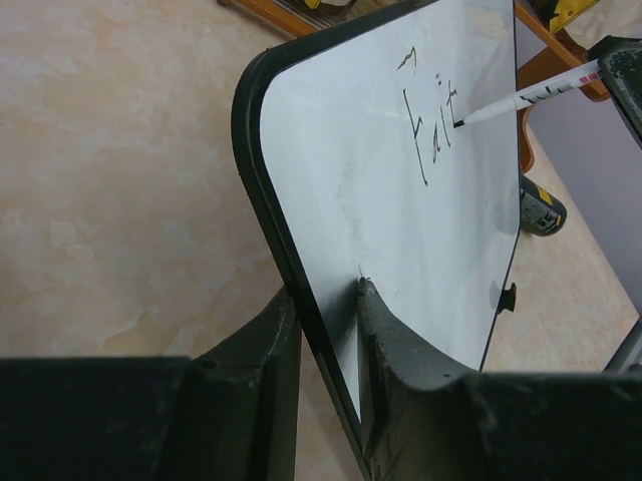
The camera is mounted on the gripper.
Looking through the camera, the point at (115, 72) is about 29.3 cm away.
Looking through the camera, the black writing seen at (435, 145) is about 21.3 cm away.
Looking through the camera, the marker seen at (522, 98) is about 22.6 cm away.
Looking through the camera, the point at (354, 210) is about 14.5 cm away.
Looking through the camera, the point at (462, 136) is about 25.1 cm away.
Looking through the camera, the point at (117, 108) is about 28.1 cm away.
